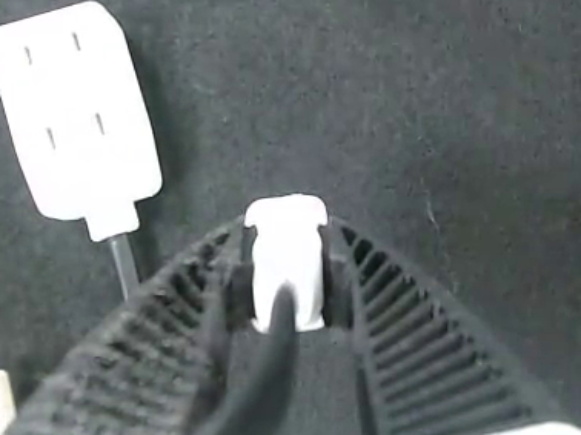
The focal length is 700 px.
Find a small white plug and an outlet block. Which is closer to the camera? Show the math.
Small white plug: at (285, 275), depth ≈ 12.2 cm
Outlet block: at (71, 114), depth ≈ 16.5 cm
Depths: 12.2 < 16.5
Answer: small white plug
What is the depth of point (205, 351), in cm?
9.5
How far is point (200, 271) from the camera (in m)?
0.113
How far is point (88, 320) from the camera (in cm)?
17.6
